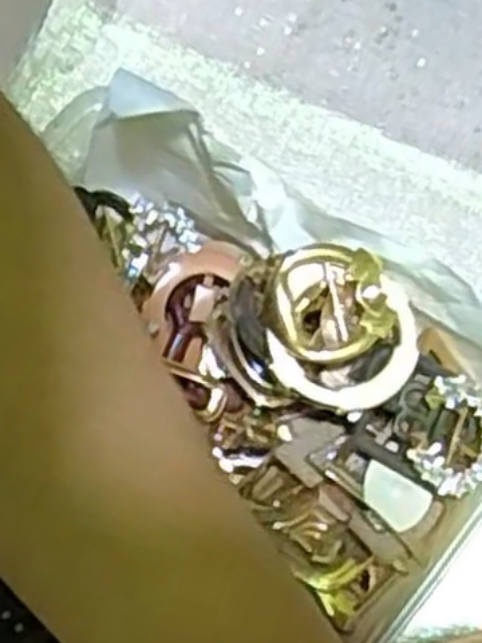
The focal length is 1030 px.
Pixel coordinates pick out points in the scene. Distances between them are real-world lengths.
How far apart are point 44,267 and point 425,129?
0.211 metres

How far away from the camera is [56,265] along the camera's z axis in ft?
0.834

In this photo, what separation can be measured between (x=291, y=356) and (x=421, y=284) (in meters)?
0.047

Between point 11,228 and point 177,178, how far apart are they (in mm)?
128

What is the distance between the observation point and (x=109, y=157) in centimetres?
38.1

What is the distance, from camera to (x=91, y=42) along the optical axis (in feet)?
1.416

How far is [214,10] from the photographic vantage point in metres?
0.431

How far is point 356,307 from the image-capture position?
33.1 cm

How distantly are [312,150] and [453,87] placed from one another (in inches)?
2.51

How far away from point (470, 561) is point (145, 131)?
0.193 meters

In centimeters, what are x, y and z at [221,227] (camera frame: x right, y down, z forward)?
(-0.7, -3.4, 37.6)

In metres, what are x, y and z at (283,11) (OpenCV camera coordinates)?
(0.018, -0.129, 0.428)

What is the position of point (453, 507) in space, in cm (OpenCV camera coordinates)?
(6.8, 6.0, 32.7)

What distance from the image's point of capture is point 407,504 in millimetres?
320

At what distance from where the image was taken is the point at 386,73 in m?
0.425

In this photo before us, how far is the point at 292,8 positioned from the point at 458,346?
17.4cm

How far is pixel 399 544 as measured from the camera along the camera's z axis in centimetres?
31.5

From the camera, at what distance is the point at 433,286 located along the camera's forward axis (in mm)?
321
